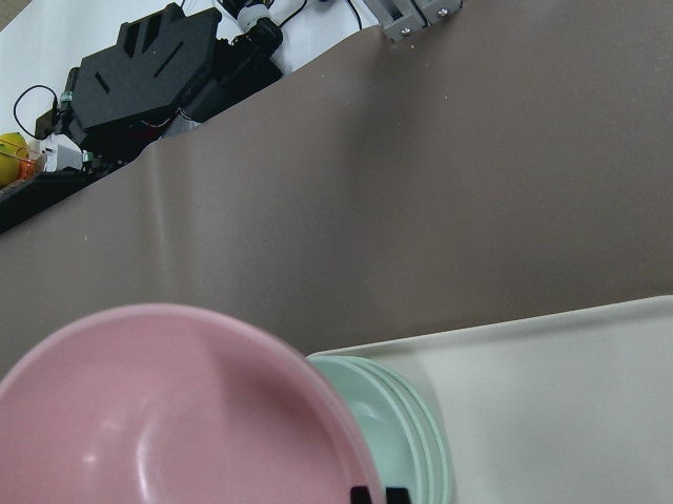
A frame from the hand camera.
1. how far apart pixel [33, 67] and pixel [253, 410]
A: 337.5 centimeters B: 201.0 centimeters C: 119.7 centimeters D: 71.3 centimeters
C
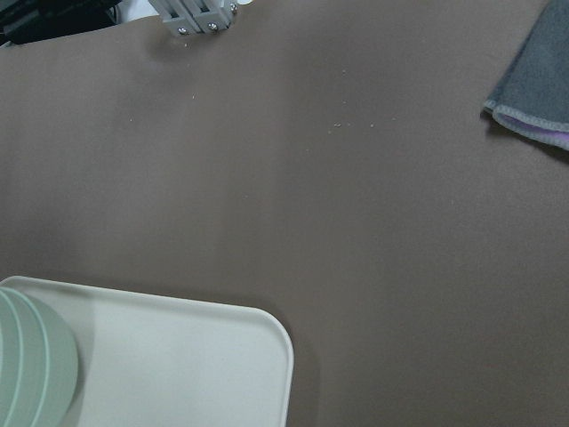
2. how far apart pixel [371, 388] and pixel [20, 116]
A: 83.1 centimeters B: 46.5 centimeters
B
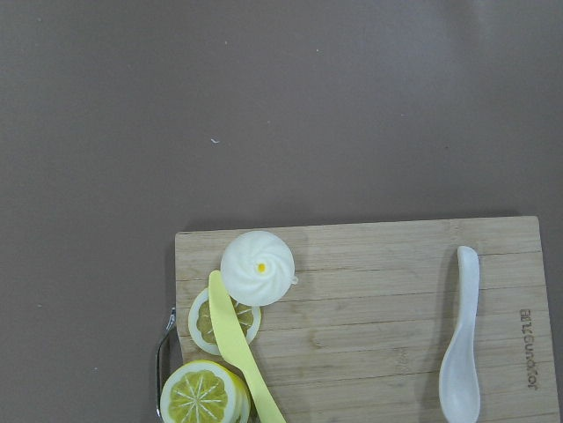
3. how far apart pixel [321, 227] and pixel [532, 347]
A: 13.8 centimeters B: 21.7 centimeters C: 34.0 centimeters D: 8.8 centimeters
B
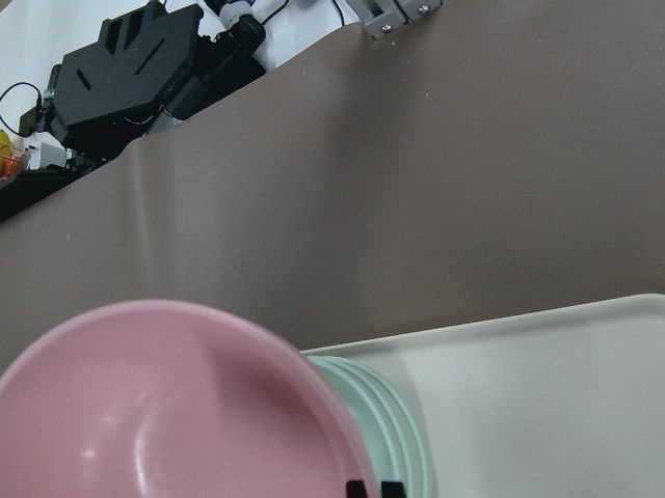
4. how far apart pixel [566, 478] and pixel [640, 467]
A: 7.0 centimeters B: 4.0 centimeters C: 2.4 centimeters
B
